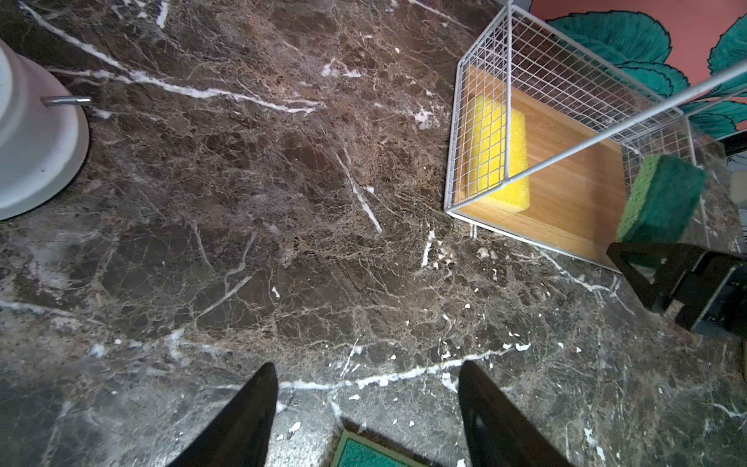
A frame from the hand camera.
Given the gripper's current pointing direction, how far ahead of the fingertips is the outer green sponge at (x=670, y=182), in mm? It's 209 mm.
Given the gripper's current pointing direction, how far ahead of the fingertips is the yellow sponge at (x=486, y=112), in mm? It's 254 mm.
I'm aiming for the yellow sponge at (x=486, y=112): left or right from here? Right.
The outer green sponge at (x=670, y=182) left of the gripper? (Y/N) N
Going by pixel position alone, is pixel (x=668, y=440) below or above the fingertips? In the camera image, pixel (x=668, y=440) is below the fingertips.
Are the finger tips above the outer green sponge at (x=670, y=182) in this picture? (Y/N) N.
